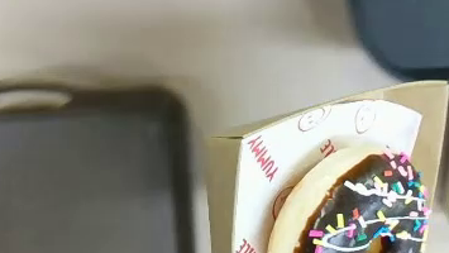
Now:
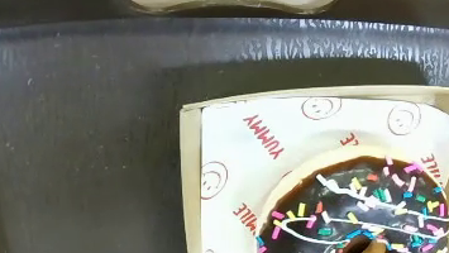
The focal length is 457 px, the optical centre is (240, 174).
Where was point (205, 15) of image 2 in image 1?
[15, 113]
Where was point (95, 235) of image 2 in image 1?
out of view
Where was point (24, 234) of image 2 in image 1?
out of view
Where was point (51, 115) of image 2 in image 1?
out of view
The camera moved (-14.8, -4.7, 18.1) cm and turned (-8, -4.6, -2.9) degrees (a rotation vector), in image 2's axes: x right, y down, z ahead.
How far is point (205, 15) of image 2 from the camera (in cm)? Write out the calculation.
Same point in image 1: (15, 113)
Lens distortion: too large to triangulate
Estimated depth ≈ 18.4 cm
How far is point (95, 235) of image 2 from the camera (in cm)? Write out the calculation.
Same point in image 1: out of view, so can't triangulate
Estimated depth ≈ 22.4 cm
